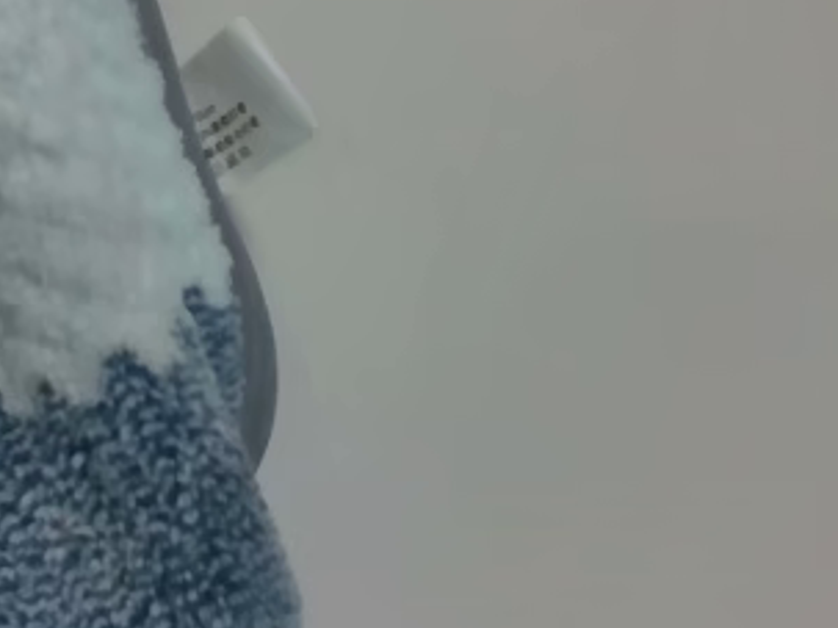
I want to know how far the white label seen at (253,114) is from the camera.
245 mm
